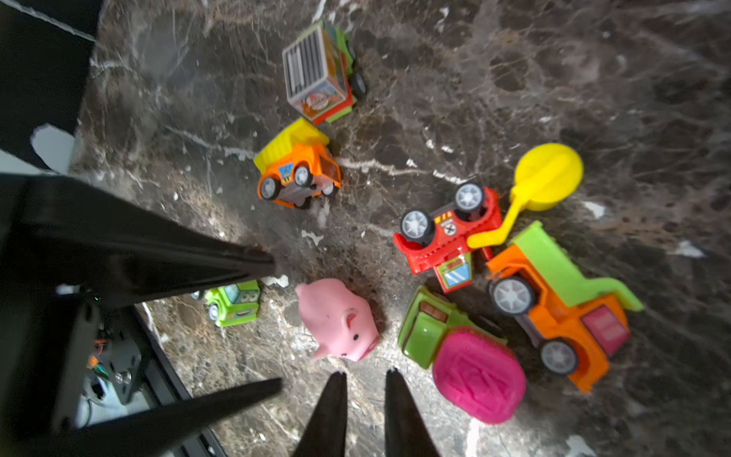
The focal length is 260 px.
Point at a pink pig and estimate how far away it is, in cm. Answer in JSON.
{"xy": [336, 315], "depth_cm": 12.9}
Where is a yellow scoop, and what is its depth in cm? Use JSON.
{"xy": [549, 170], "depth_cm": 8.9}
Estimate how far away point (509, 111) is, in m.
0.118
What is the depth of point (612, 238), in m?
0.100
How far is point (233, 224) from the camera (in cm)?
20.9
